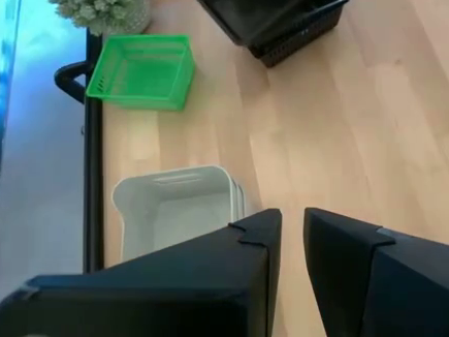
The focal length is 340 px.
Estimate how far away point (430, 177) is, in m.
0.421
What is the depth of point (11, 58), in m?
1.859
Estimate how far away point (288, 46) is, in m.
0.507
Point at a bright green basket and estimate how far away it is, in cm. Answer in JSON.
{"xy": [140, 80], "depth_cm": 58.7}
